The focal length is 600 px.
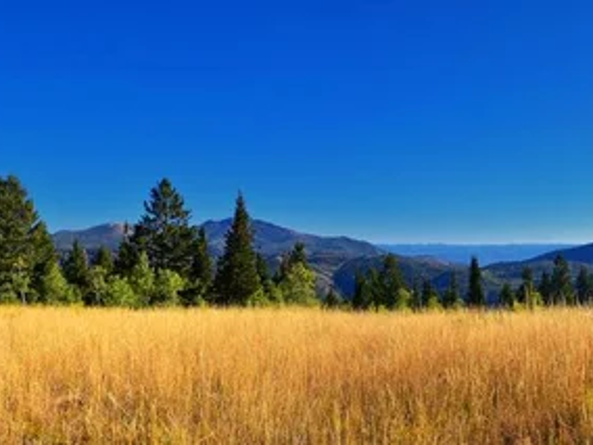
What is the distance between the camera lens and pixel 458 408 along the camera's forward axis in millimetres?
4404

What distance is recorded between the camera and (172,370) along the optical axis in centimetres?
520

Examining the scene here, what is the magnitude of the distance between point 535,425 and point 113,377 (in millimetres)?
3269

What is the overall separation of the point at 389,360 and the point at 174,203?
46901 millimetres

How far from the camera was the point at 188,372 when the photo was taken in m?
5.13

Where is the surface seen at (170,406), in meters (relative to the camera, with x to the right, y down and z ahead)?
(-0.91, 1.33, 4.25)

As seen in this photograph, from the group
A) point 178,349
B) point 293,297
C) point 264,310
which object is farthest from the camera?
point 293,297

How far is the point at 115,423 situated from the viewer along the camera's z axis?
12.6 feet

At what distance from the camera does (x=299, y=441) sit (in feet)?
11.5

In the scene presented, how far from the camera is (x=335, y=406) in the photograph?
13.4ft

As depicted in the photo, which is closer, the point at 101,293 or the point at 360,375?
the point at 360,375

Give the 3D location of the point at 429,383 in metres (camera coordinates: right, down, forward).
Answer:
(1.03, 1.29, 5.08)

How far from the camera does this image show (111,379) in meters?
5.20

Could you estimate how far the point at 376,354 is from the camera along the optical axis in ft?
21.4

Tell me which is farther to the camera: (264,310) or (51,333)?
(264,310)

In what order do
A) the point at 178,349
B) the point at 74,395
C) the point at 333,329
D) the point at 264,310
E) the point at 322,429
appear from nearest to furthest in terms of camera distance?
1. the point at 322,429
2. the point at 74,395
3. the point at 178,349
4. the point at 333,329
5. the point at 264,310

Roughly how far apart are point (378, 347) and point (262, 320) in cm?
407

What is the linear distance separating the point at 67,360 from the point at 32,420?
6.44ft

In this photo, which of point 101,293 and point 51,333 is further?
point 101,293

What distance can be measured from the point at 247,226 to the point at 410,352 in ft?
156

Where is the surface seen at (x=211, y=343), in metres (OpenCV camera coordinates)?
(-1.01, 1.43, 7.02)

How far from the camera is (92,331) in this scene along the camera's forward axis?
808cm

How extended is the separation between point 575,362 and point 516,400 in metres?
1.08
